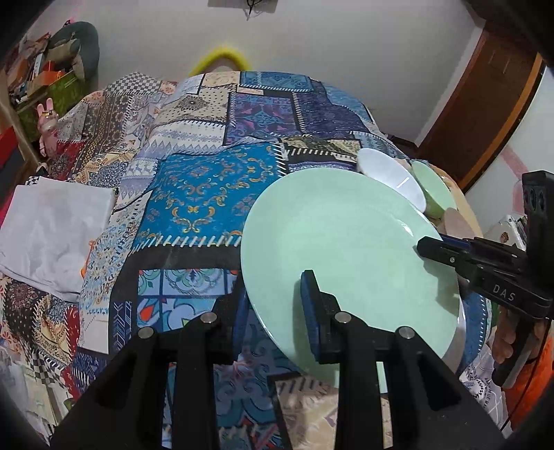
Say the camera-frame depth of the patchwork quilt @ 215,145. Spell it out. seventeen inches
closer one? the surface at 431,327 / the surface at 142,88 the surface at 431,327
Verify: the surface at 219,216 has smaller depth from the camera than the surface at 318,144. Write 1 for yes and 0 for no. 1
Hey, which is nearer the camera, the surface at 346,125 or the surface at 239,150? the surface at 239,150
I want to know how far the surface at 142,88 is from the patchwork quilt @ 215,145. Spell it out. twenty inches
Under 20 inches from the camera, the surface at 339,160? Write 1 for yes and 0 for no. 1
